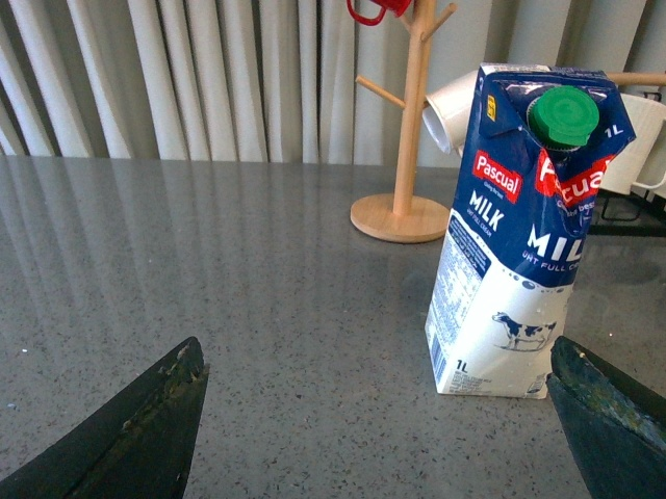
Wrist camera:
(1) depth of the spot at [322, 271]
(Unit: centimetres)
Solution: 41.6 cm.
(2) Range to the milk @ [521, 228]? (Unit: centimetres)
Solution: 20.9 cm.
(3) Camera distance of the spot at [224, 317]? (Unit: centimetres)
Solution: 34.7 cm.
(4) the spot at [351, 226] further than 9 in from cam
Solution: Yes.
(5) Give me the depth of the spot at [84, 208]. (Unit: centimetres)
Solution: 52.6 cm.
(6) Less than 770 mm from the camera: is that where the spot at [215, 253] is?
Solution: Yes.
